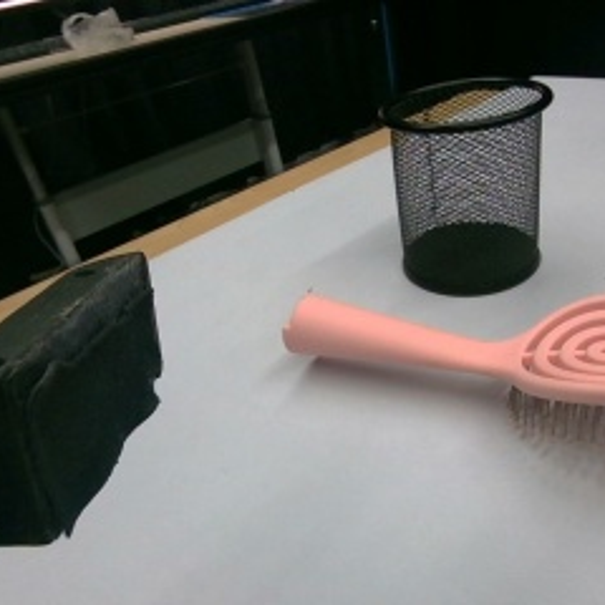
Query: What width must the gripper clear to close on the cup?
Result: 7.6 cm.
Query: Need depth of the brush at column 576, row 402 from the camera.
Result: 20.4 cm.
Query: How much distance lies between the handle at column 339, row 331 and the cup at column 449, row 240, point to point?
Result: 9.1 cm.
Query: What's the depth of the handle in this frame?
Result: 25.5 cm.
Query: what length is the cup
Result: 12.6 cm.
